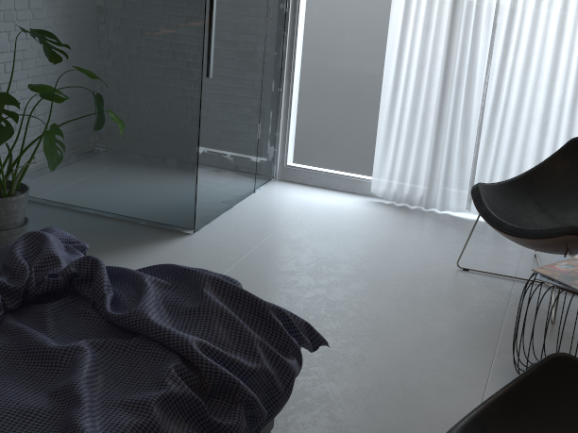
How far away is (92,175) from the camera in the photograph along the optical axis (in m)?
4.55

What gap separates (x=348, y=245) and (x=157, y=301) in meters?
2.33

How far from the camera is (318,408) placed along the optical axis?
2.92 metres

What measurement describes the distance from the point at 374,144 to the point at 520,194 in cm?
127

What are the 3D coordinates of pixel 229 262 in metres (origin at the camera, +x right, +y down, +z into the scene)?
(-0.29, 0.23, 4.10)

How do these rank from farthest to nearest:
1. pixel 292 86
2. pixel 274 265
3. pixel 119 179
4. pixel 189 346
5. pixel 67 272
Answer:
pixel 292 86
pixel 119 179
pixel 274 265
pixel 67 272
pixel 189 346

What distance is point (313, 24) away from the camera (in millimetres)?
5177

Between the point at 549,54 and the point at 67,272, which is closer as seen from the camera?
the point at 67,272

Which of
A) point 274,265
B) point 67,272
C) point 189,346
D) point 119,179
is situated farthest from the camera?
point 119,179

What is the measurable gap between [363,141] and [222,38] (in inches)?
53.4

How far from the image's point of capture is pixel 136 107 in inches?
171

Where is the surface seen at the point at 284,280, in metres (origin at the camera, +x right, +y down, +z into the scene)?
(-0.02, 0.30, 3.94)

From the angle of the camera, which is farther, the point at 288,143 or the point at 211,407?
the point at 288,143

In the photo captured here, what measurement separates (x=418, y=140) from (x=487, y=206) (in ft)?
3.79

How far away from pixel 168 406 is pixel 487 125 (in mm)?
3454

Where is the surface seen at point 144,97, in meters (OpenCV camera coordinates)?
(-0.74, -0.61, 4.30)

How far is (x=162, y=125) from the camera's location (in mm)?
4313

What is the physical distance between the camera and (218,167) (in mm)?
4570

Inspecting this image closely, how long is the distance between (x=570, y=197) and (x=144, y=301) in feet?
9.01

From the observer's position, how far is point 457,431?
2.09 metres

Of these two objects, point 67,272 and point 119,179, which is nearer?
point 67,272

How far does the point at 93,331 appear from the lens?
2194 mm

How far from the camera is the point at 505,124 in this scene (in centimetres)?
483
